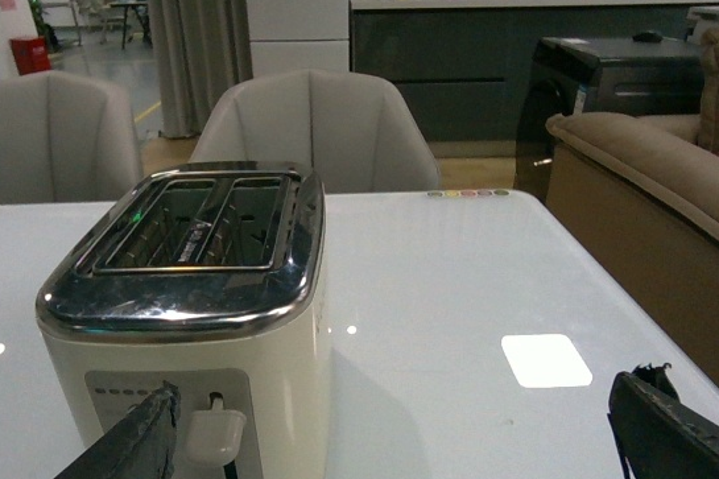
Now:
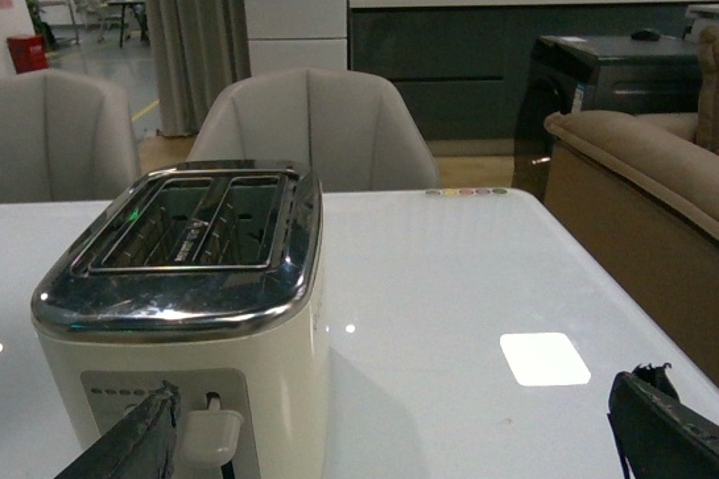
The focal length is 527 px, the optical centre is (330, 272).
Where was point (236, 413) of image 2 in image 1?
[239, 413]
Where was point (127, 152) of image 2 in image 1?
[129, 153]
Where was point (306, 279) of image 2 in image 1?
[309, 280]
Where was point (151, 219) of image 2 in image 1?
[154, 220]
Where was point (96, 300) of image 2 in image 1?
[100, 300]
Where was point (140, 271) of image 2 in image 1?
[144, 271]
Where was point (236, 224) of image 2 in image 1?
[239, 226]
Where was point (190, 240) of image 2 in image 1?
[193, 241]
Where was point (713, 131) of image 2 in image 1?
[715, 132]
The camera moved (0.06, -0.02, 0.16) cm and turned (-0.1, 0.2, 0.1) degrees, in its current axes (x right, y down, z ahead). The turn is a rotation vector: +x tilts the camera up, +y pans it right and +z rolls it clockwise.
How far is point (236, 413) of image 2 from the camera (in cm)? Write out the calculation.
In image 1: (239, 413)
Lens distortion: small
With the camera's turn undone = (239, 413) rotated by (0.1, -0.2, -0.1) degrees = (237, 412)
Disparity in x = 237 - 236 = 1 px, too small to triangulate
Depth ~ 26.8 cm
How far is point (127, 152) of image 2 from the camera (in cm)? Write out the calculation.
In image 1: (129, 153)
Lens distortion: small
With the camera's turn undone = (129, 153) rotated by (0.1, -0.2, -0.1) degrees = (127, 152)
Disparity in x = 127 - 127 = 0 px, too small to triangulate
Depth ~ 98.5 cm
